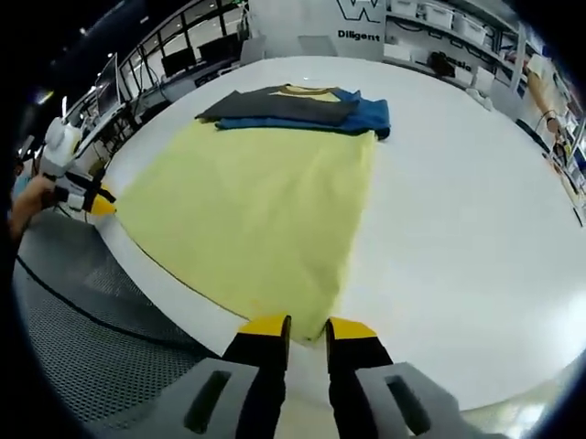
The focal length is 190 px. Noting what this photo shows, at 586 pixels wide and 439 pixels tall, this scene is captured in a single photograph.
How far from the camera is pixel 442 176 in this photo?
18.2 cm

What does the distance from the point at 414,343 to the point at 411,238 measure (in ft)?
0.281

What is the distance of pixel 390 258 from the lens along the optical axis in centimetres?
13.7

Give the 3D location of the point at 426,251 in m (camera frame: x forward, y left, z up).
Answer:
(0.137, -0.102, -0.019)

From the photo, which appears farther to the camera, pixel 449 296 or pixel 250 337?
pixel 449 296

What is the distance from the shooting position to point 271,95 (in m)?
0.332

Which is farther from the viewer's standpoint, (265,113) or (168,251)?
(265,113)

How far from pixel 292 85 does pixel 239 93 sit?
13.2 centimetres

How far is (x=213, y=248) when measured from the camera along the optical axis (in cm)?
15.3

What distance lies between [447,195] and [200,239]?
0.255 metres

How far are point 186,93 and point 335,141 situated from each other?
7.777ft

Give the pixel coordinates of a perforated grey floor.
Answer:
(73, 338)

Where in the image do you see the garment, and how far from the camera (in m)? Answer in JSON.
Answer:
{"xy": [257, 196], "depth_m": 0.180}

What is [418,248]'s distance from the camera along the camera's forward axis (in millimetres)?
139

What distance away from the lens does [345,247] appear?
0.477 ft

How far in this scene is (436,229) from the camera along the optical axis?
147 mm

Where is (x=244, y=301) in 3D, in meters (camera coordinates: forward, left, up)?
(0.128, 0.043, -0.052)

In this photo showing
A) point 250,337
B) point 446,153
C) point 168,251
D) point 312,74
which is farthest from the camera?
point 312,74

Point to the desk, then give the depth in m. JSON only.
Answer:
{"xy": [457, 229], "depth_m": 0.145}

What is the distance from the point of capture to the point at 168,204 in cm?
18.8
